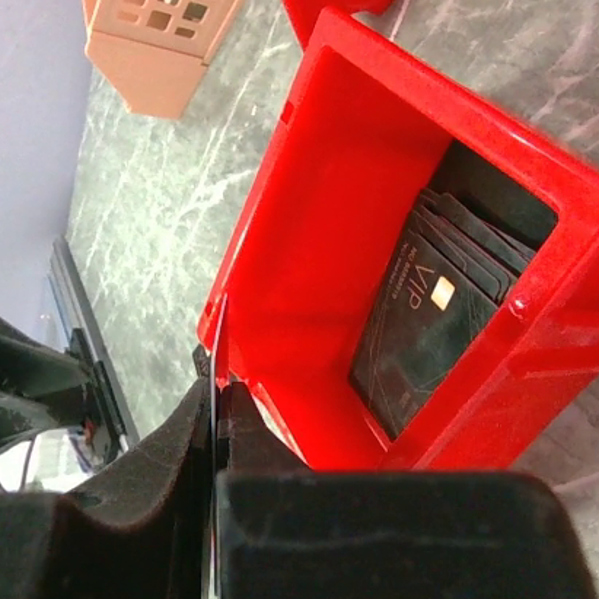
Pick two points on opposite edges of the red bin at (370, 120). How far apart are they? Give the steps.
Actual size ≈ 12.8 cm
Opposite edges: (251, 194), (579, 390)
Size in the image = √((579 - 251)² + (390 - 194)²) = 382 px
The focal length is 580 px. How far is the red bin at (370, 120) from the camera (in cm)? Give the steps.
Distance from the camera = focal length × actual size / size in the image = 580 × 12.8 / 382 = 19.4 cm
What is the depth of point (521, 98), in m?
0.206
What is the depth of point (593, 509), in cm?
18.3
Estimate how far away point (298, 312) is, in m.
0.258
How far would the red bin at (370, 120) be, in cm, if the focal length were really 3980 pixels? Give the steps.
Distance from the camera = focal length × actual size / size in the image = 3980 × 12.8 / 382 = 133.4 cm
